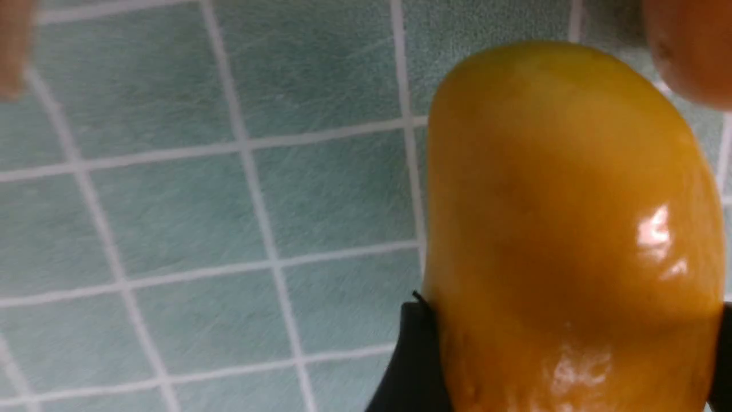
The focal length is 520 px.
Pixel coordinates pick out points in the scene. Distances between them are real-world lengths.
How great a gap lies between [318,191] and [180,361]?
0.247 ft

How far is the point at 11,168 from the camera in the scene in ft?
0.467

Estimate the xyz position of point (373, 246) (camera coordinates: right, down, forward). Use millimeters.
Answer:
(1, 11, 162)

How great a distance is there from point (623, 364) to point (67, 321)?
0.156 meters

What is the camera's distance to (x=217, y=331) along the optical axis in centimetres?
16.9

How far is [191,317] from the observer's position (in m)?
0.166

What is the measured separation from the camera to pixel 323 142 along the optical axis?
14.8 centimetres

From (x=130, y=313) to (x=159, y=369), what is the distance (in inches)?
0.89

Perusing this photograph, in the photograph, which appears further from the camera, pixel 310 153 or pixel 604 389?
pixel 310 153

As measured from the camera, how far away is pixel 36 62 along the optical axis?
0.132m

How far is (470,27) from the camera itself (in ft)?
0.455

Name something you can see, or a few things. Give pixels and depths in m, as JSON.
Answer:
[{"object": "yellow-orange mango", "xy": [572, 217], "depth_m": 0.091}]

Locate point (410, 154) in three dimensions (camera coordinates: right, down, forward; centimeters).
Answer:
(1.2, -1.7, 15.1)

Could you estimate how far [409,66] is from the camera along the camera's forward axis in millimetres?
141

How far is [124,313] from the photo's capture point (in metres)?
0.163

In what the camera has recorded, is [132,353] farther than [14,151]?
Yes

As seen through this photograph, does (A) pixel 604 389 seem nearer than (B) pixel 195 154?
Yes
